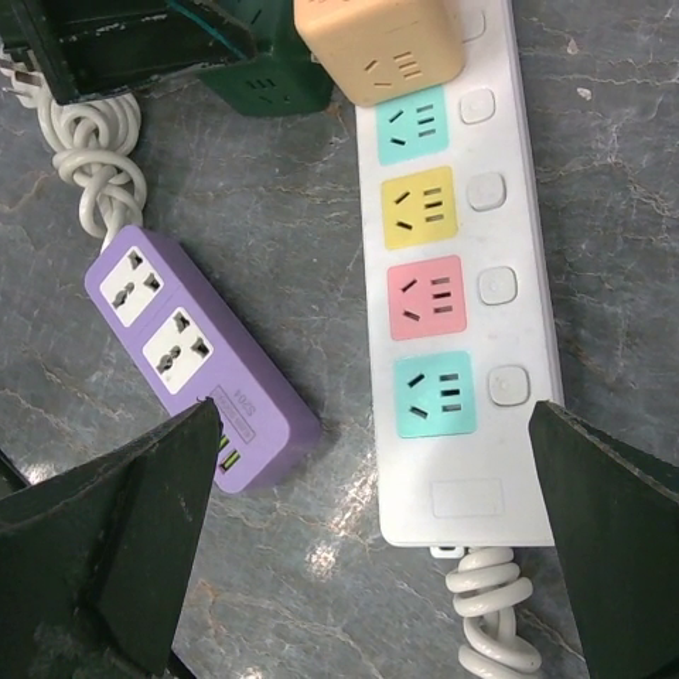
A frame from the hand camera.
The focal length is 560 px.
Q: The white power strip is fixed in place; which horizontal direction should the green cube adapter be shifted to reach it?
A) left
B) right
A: B
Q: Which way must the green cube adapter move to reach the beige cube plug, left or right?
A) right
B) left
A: A
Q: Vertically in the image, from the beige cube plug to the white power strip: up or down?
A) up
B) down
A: B
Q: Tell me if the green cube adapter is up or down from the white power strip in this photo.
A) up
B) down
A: A
